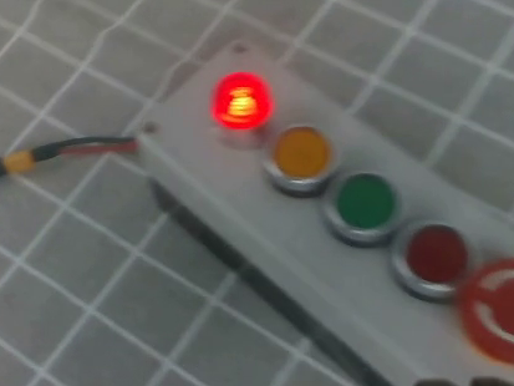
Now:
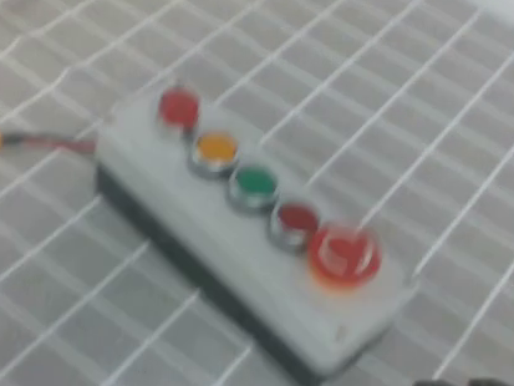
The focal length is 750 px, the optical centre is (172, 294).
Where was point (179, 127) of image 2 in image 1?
[245, 129]
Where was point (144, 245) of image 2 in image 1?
[231, 276]
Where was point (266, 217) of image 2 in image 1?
[387, 250]
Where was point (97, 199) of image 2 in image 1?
[163, 217]
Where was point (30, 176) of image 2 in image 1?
[77, 197]
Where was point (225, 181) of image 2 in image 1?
[321, 199]
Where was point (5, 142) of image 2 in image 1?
[38, 159]
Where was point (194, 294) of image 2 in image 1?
[305, 338]
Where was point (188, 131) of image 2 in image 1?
[258, 130]
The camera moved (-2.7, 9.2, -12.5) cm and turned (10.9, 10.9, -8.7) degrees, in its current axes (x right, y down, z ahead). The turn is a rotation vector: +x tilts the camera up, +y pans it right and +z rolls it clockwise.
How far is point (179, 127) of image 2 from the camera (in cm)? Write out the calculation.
Match in image 1: (245, 129)
Lens distortion: small
Without the rotation = (245, 129) rotated by (-10.9, -10.9, 8.7) degrees = (115, 276)
Shift in y = 276 - 127 = 149 px
Pixels from centre = 276 - 294 = -18 px
Depth = (focal length × move down - pixels from centre × move ahead) / shift = (750 × 9.2 - (-18) × (-12.5)) / 149 = (6900 - 225) / 149 = 6675 / 149 = 44.8 cm
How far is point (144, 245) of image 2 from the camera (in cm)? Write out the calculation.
Match in image 1: (231, 276)
Lens distortion: small
Without the rotation = (231, 276) rotated by (-10.9, -10.9, 8.7) degrees = (79, 418)
Shift in y = 418 - 245 = 173 px
Pixels from centre = 418 - 294 = 124 px
Depth = (focal length × move down - pixels from centre × move ahead) / shift = (750 × 9.2 - 124 × (-12.5)) / 173 = (6900 - (-1550)) / 173 = 8450 / 173 = 48.8 cm
